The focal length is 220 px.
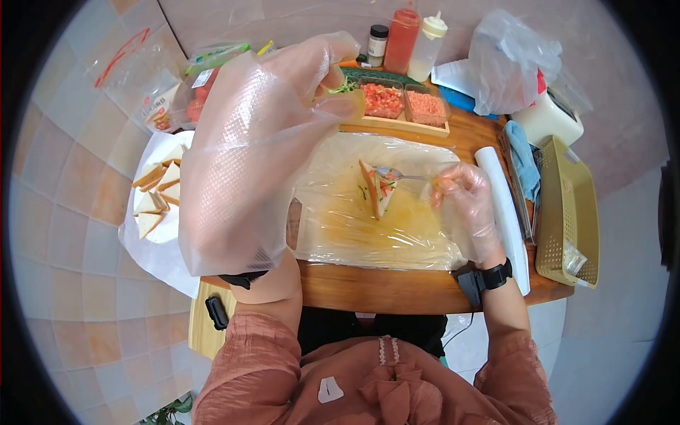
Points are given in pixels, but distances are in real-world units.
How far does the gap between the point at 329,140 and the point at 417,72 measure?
0.298 m

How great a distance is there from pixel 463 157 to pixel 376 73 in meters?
0.265

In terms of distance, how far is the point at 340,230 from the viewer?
1.153 ft

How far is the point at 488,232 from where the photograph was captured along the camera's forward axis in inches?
10.02

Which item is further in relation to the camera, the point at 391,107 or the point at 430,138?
the point at 430,138

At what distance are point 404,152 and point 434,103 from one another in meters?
0.141

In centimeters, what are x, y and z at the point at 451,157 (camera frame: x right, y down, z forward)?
(22.2, -12.1, 39.4)

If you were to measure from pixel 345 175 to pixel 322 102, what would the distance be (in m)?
0.258

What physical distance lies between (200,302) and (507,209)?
2.804 feet

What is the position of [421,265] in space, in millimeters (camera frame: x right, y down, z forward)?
(129, 82, 338)

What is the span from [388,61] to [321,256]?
0.464 metres

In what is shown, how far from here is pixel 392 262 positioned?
34.0cm

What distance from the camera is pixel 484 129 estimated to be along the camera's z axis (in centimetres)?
42.8

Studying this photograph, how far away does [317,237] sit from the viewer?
1.136ft

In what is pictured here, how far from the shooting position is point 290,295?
26.1 cm

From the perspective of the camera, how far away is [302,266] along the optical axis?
0.340m

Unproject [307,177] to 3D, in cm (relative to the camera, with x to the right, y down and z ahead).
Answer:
(-6.1, -6.7, 36.9)

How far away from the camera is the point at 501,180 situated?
1.116ft

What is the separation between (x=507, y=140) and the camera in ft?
1.241
